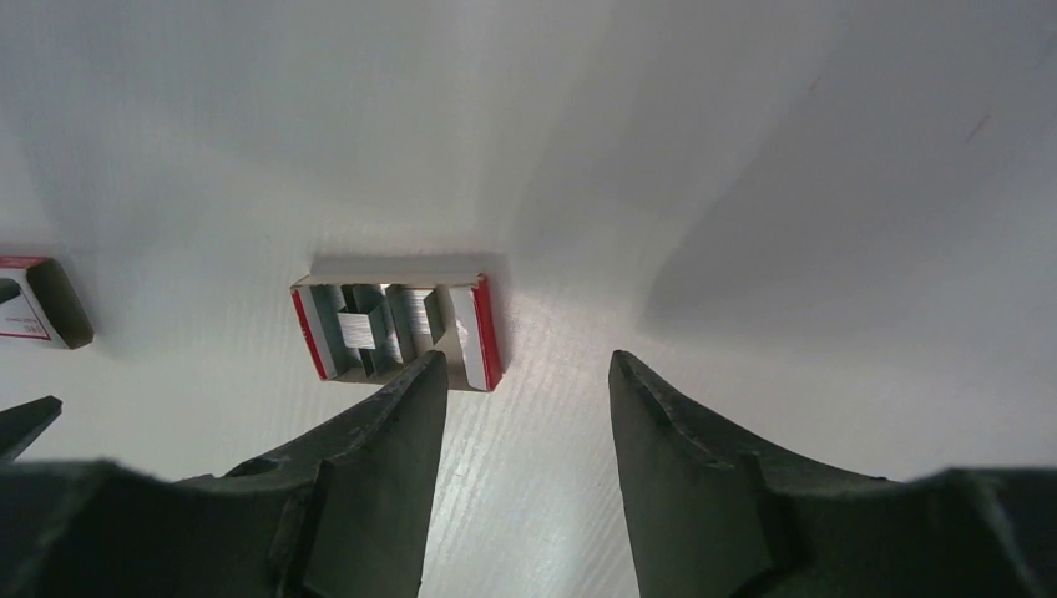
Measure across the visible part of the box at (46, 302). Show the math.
Physical size ≈ 3.8 cm
Endpoints: (46, 257), (46, 344)
Apparent size = 344 − 257 = 87 px
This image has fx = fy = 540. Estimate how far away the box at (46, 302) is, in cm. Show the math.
Distance = focal length × physical size / apparent size = 540 × 3.8 / 87 = 23.6 cm
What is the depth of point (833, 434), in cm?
15.5
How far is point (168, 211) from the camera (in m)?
0.191
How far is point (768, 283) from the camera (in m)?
0.142
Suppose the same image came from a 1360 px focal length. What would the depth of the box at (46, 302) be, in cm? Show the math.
Distance = focal length × physical size / apparent size = 1360 × 3.8 / 87 = 59.4 cm
